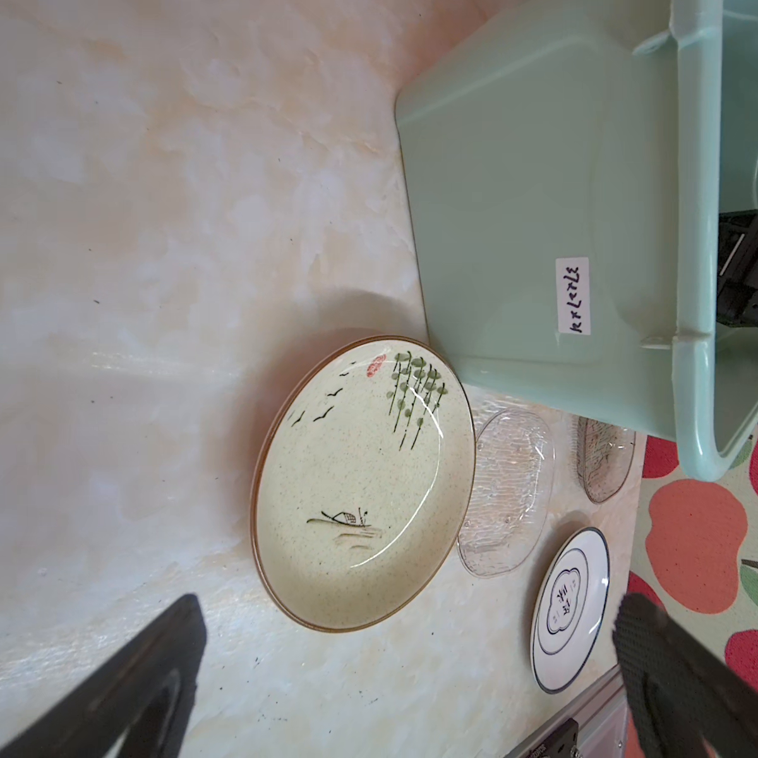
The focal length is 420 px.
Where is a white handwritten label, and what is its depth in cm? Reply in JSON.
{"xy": [570, 266], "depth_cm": 21.9}
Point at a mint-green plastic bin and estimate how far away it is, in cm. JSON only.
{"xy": [587, 130], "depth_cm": 19.2}
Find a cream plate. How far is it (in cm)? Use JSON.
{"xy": [368, 453], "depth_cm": 29.9}
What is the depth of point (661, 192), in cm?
17.4
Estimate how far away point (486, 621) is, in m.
0.42
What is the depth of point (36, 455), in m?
0.19
